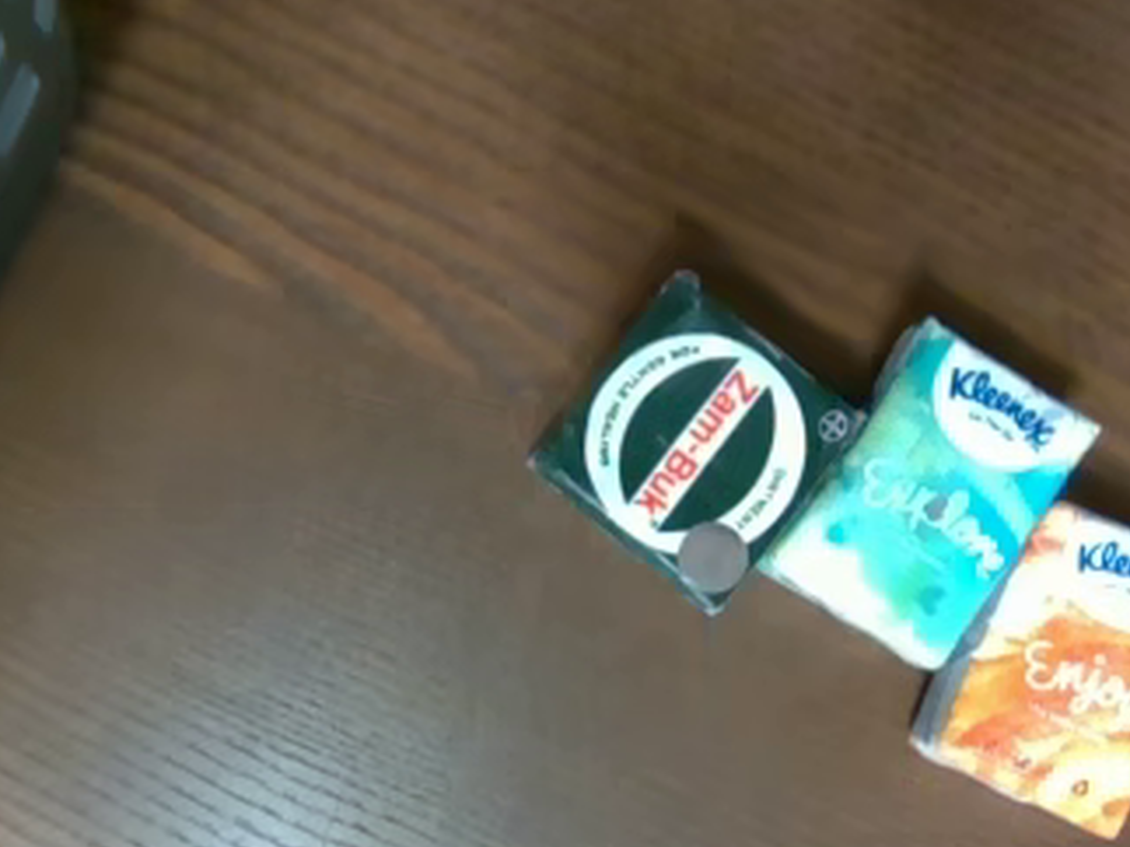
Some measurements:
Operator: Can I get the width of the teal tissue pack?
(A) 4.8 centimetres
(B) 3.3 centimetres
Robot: A
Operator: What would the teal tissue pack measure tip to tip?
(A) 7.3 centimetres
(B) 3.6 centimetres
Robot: A
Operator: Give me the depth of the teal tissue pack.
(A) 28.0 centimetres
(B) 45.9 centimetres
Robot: A
